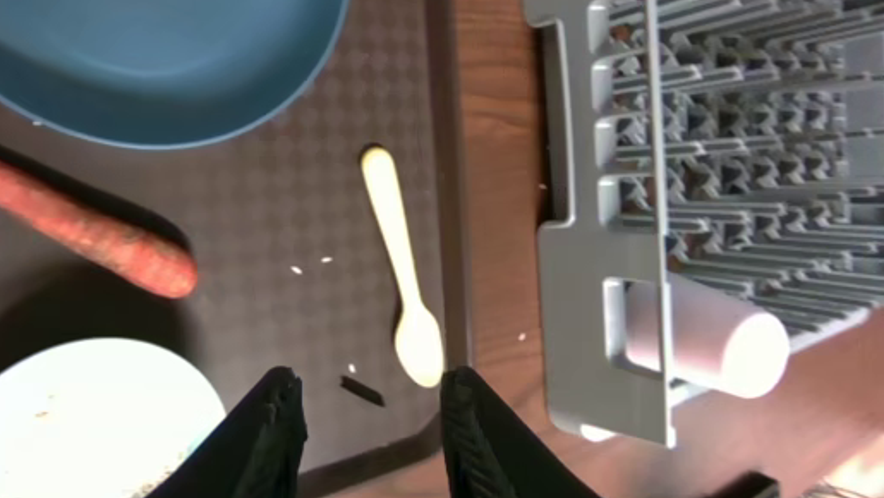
Prompt: how far left right up down to get on the dishwasher rack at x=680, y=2
Use inches. Tell me briefly.
Response: Move the gripper 8.6 inches right and 1.0 inches up.

Prompt: whats the distance gripper tips -> the black tray at x=261, y=194
Use inches. Tell me briefly.
Response: roughly 9.4 inches

Prompt: Sideways move to line up with the yellow spoon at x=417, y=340, please. Use inches. Tell me briefly.
Response: Probably 1.4 inches right.

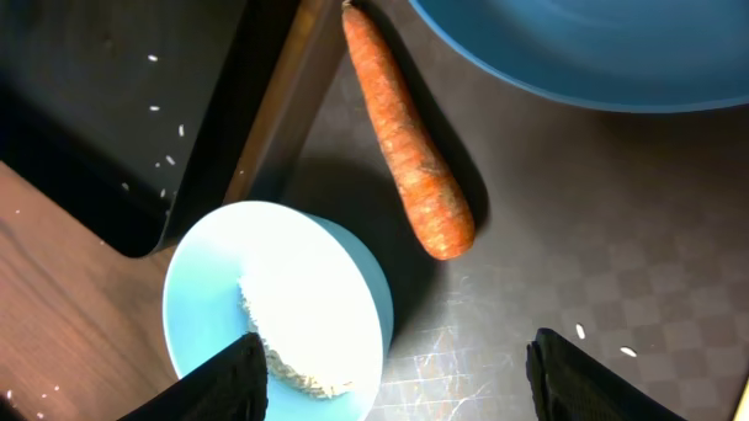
Prompt: how far left right up down to get on the black tray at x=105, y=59
Use inches. Tell me briefly.
Response: Move the gripper 7.5 inches left and 2.3 inches up.

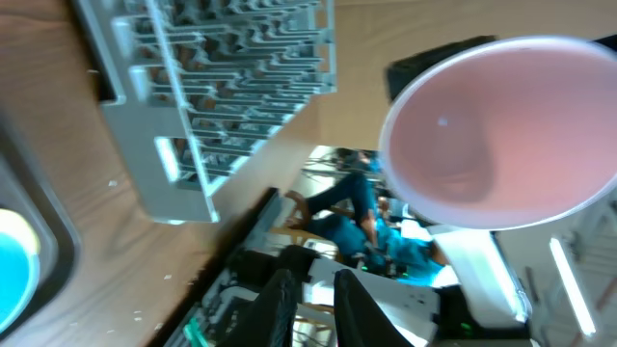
Prompt: how far left right up down to get on the dishwasher rack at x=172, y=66
Use inches. Tell me briefly.
Response: Move the gripper 4.8 inches left and 1.4 inches up.

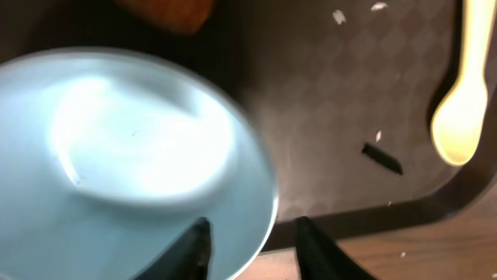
Prompt: how far left right up down to get on the yellow spoon
Use inches. Tell me briefly.
Response: Move the gripper 4.9 inches right and 0.9 inches up.

